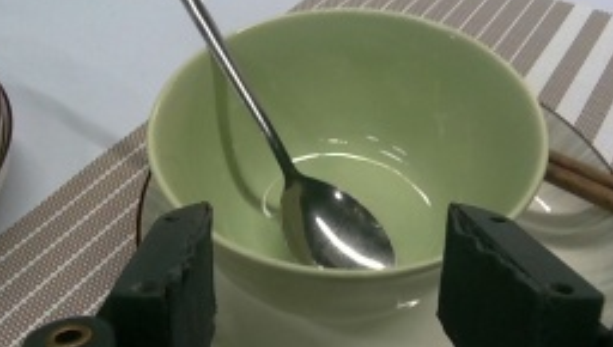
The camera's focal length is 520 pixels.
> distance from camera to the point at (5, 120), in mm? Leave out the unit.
221
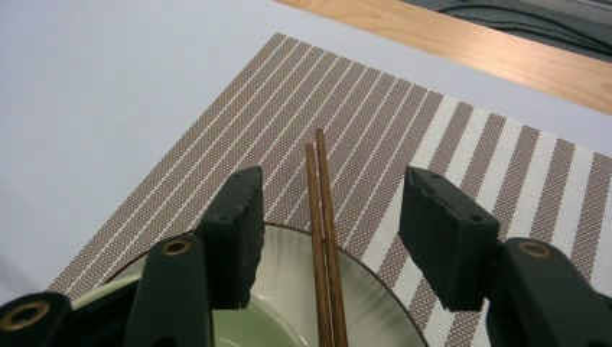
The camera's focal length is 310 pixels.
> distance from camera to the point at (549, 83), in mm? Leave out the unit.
254
